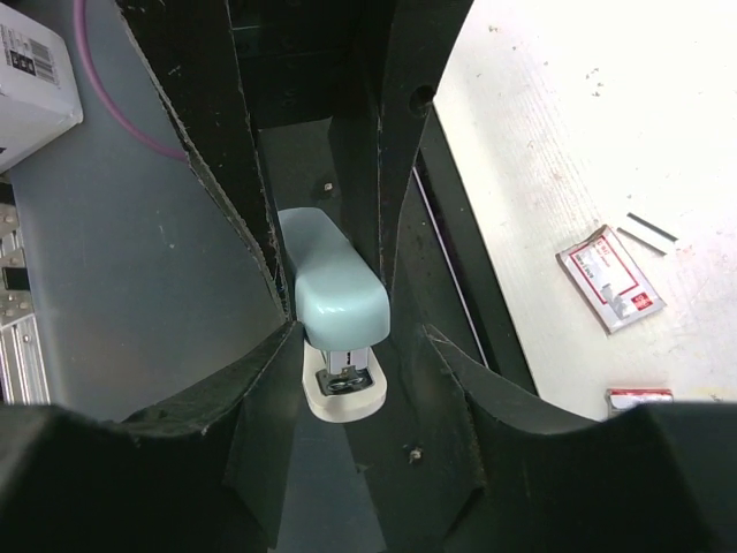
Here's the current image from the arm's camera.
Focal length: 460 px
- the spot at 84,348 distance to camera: 52 cm
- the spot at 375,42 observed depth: 12 cm
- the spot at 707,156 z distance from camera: 31 cm
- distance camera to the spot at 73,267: 54 cm
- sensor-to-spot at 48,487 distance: 3 cm
